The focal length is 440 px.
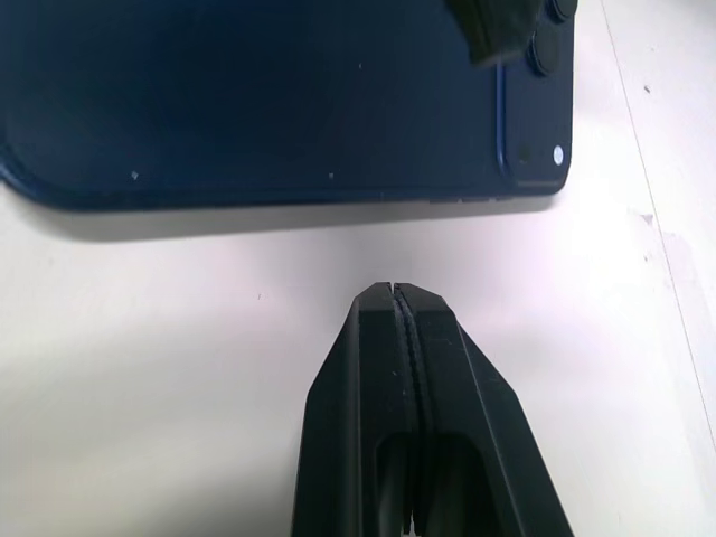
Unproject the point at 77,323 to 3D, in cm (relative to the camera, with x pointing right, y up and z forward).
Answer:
(-5.0, -1.0, 8.0)

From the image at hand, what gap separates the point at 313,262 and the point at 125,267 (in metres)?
0.041

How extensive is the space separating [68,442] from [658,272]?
0.827 ft

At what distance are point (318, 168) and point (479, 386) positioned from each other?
0.220ft

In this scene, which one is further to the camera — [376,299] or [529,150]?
[529,150]

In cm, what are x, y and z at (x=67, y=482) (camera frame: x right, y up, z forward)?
(-4.8, -3.6, 7.4)

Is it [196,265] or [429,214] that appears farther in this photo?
[429,214]

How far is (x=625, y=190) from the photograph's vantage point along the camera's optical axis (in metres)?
0.225

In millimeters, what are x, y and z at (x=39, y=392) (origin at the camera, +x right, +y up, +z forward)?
(-54, -21, 75)

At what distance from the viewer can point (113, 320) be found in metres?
0.083

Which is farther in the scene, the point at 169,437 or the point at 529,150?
the point at 529,150

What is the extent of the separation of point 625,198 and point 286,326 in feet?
0.666

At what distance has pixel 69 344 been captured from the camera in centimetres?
7.9

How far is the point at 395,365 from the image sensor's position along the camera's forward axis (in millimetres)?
66

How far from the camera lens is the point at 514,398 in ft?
0.211

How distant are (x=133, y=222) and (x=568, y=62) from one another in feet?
0.616

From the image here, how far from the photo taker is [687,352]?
21.5 centimetres

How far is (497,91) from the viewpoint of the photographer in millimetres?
155

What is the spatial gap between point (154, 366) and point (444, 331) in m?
0.055

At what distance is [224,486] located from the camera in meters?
0.085

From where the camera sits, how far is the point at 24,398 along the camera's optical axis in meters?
0.074
